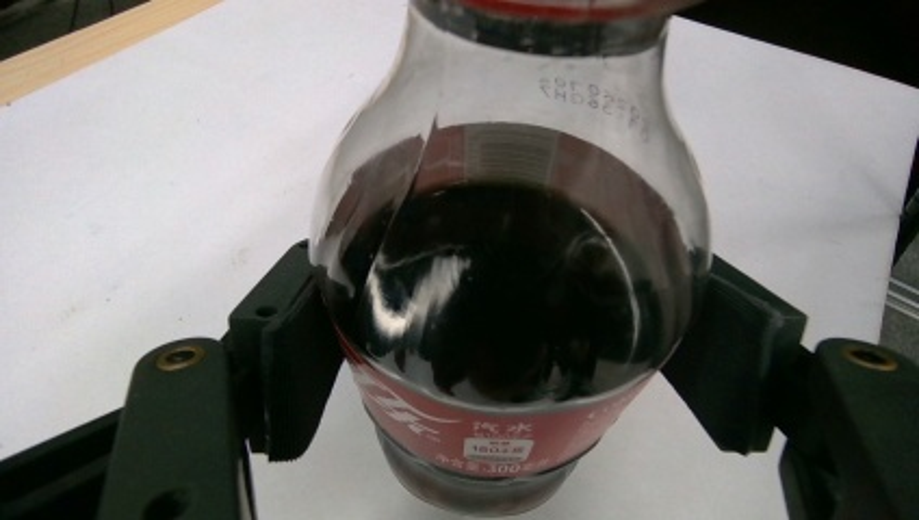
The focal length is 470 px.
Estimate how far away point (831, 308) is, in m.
0.23
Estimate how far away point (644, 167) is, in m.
0.07
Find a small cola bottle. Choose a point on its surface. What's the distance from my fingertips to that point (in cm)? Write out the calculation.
Where the fingertips would meet: pixel (502, 287), depth ≈ 11.2 cm
Small cola bottle: pixel (512, 256), depth ≈ 6.6 cm
Forward = object depth - fingertip depth = 6.6 - 11.2 = -4.6 cm
Right of the fingertips ≈ -0.3 cm
Down from the fingertips ≈ -0.7 cm
Total distance = √(forward² + right² + down²) = √((-4.6)² + (-0.3)² + (-0.7)²) = 4.7 cm
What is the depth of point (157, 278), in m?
0.22
